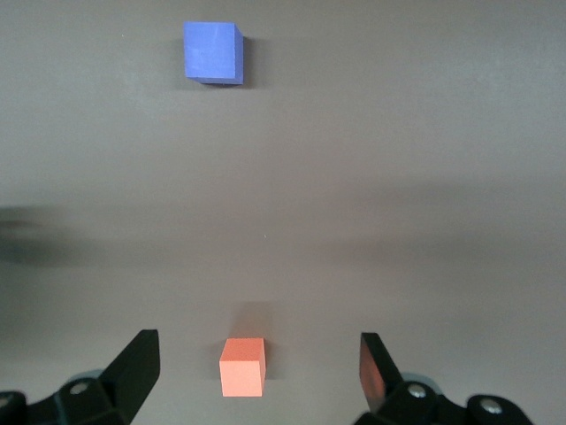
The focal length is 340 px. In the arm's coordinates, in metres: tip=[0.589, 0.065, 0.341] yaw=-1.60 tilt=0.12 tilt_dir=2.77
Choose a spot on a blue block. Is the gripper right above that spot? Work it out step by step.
Blue block: pixel (213, 43)
Going straight down, the gripper lands at: (285, 201)
Offset right in the picture ≈ -0.079 m
Offset up in the picture ≈ 0.197 m
Picture right, in the arm's axes = (cos(yaw), sin(yaw)) = (cos(-1.60), sin(-1.60)) = (-0.029, -1.000)
Picture up, in the arm's axes = (-sin(yaw), cos(yaw)) = (1.000, -0.029)
Move = offset right · picture right + offset up · picture up = -0.079 · (-0.029, -1.000) + 0.197 · (1.000, -0.029) = (0.199, 0.073) m
Goal = tip + move = (0.589, 0.065) + (0.199, 0.073) = (0.788, 0.138) m
Length of the move = √(0.199² + 0.073²) = 0.212 m
Lined up (within 0.02 m)? 0.212 ≥ 0.02, so no
